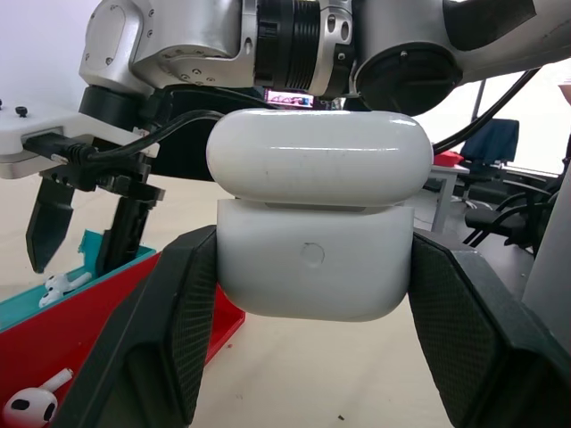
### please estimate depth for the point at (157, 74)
roughly 22.5 centimeters

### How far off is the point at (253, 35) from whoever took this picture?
roughly 21.1 centimeters

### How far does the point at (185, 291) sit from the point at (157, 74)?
roughly 20.0 centimeters

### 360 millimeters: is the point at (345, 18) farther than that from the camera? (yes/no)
no

